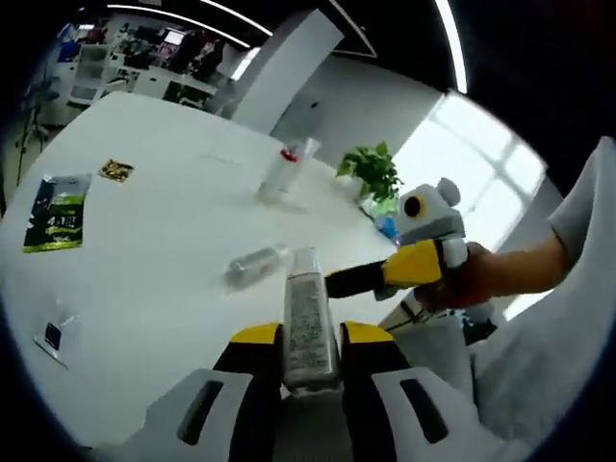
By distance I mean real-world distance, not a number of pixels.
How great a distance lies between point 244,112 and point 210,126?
2.150m

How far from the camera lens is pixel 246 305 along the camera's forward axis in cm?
24.4

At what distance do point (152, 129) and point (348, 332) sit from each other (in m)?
0.672

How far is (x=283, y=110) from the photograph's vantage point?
106.67 inches

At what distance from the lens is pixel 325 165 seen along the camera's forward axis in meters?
1.591

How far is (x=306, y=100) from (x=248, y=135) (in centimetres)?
286.0

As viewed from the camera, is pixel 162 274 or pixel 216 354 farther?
pixel 162 274

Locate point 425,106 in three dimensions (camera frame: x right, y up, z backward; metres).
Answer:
(1.545, 1.690, -2.063)

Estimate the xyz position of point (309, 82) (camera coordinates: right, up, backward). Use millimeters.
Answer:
(-40, 2788, -3090)

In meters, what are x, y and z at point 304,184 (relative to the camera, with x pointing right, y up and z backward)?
(-0.028, 0.187, -0.799)

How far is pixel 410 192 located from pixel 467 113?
2864 mm

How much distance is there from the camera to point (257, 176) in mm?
585

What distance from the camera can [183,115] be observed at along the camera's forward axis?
2.097 feet

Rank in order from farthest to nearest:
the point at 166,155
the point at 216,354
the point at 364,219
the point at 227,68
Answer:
the point at 227,68, the point at 364,219, the point at 166,155, the point at 216,354

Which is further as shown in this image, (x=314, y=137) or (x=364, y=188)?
(x=314, y=137)

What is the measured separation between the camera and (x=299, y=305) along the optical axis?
4.54 inches

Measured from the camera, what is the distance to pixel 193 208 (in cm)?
31.4

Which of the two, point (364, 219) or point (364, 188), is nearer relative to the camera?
point (364, 219)

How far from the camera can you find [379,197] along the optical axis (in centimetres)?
119.8

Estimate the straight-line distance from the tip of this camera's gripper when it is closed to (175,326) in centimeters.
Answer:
15.2

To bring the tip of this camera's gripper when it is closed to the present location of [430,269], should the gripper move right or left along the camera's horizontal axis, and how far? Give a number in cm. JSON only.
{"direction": "right", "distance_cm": 7.6}

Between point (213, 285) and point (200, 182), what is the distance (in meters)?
0.254

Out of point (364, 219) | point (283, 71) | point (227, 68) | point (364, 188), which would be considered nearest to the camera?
point (364, 219)

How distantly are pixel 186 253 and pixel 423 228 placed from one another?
295 mm

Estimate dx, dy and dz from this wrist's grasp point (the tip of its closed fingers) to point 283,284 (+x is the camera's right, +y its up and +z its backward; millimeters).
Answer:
(-42, -34, -192)

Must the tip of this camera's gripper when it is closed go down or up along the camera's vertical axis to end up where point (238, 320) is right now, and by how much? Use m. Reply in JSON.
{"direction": "down", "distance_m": 0.057}

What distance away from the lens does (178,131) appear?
493 millimetres
